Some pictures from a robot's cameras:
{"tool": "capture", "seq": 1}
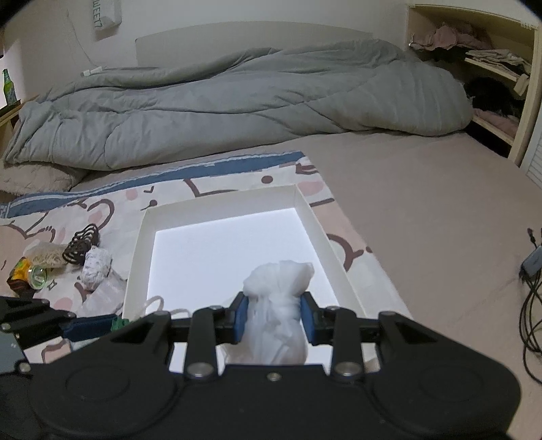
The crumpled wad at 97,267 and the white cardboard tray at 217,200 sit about 0.236 m from each other.
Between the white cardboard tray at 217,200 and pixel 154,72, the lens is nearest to the white cardboard tray at 217,200.
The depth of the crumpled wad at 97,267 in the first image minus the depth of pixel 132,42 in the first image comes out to -0.428 m.
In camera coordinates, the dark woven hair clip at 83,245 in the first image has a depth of 0.339 m.
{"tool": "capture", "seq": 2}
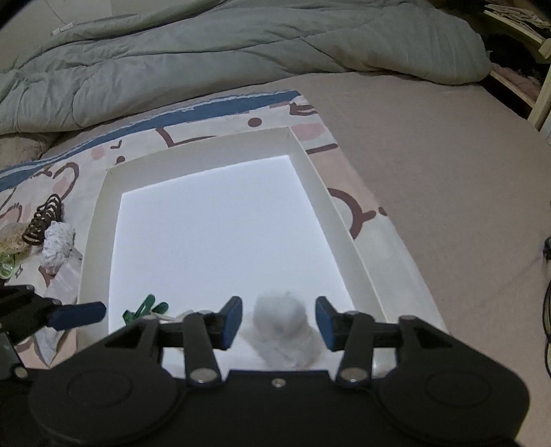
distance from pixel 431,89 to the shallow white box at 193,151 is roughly 0.695 m
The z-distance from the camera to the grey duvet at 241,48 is 0.491 m.
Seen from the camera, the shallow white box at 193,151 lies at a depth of 0.324 m.
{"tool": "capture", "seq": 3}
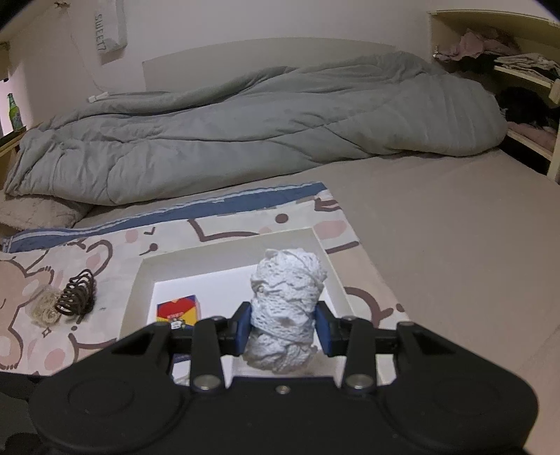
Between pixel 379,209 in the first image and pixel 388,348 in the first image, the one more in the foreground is pixel 388,348 in the first image.
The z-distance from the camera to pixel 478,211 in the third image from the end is 0.467 m.
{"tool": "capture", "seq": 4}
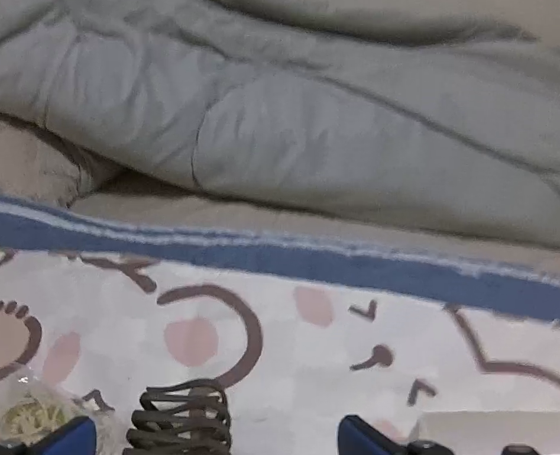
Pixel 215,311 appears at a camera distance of 0.344 m.
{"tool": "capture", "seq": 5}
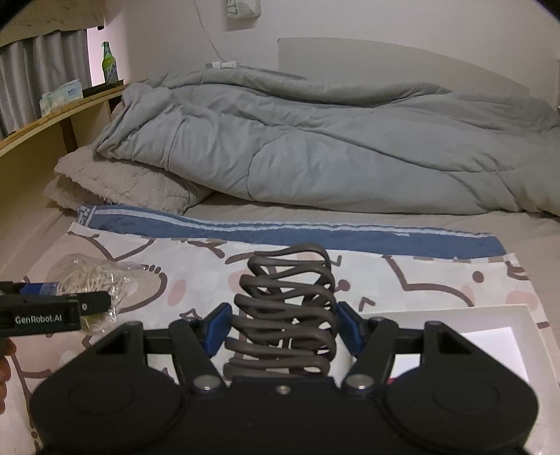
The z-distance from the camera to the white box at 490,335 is 0.267 m.
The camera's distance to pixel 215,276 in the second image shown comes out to 0.260 m.
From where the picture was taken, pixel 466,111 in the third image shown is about 0.668 m away.
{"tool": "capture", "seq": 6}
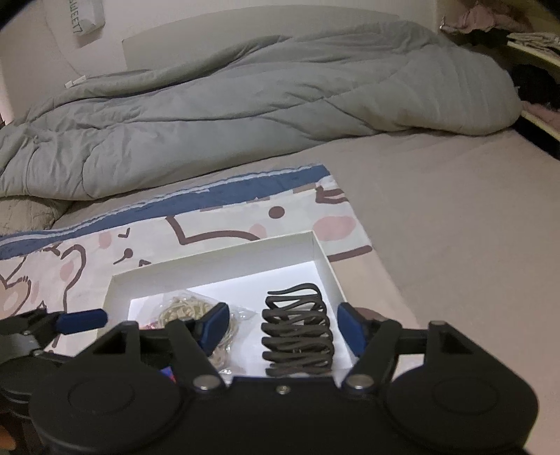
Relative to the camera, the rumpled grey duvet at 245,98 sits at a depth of 0.517 m.
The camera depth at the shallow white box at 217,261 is 0.305 m.
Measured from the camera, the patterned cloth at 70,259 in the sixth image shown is 0.356 m away.
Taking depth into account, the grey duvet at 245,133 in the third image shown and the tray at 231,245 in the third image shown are 0.377 m apart.
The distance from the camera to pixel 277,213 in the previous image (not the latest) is 0.557 m.
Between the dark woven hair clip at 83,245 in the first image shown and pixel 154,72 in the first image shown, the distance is 0.748 m.
